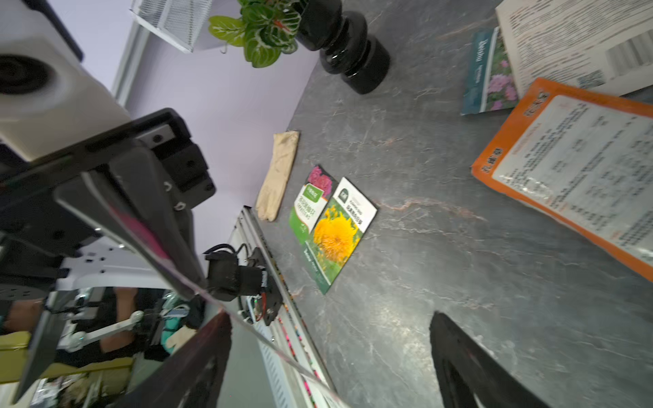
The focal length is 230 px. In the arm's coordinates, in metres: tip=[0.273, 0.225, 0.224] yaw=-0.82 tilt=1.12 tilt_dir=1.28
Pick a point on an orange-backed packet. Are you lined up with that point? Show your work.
Orange-backed packet: pixel (568, 156)
Going straight down, the gripper lands at: (483, 318)
Gap right in the image ≈ 0.102 m
Gap up in the image ≈ 0.129 m
Image right, in the arm's axes = (cos(yaw), sin(yaw)) = (cos(-0.82), sin(-0.82)) = (0.682, -0.731)
Image up, in the arm's axes = (-sin(yaw), cos(yaw)) = (0.731, 0.682)
Move = gap right · image right + gap up · image up = 0.102 · (0.682, -0.731) + 0.129 · (0.731, 0.682) = (0.164, 0.013) m
New position = tip + move = (0.273, 0.225) + (0.164, 0.013) = (0.437, 0.238) m
Length of the move = √(0.164² + 0.013²) = 0.165 m
Lined up (within 0.02 m)? 0.165 ≥ 0.02, so no
